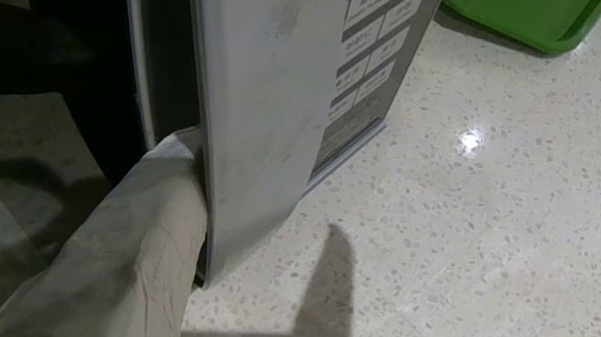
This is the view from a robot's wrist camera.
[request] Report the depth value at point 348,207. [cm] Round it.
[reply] Around 30 centimetres.
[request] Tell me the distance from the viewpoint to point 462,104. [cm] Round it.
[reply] That's 34 centimetres.
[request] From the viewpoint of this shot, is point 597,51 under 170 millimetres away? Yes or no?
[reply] no
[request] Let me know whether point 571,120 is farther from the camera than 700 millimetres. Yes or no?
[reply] no
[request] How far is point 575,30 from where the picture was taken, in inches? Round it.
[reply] Its depth is about 15 inches.
